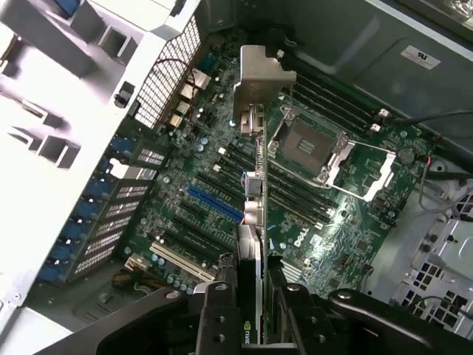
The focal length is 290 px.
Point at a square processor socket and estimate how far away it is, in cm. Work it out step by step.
Position in the image: (307, 147)
Opposite edges: (286, 136), (328, 158)
Size in the image = √((328 − 286)² + (158 − 136)²) = 47 px
Real size ≈ 5.8 cm
Distance = focal length × real size / size in the image = 290 × 5.8 / 47 = 35.8 cm
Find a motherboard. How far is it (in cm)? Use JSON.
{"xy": [330, 221], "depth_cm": 36.1}
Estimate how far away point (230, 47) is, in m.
0.364
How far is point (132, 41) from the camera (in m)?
0.348
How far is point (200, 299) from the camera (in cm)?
10.6
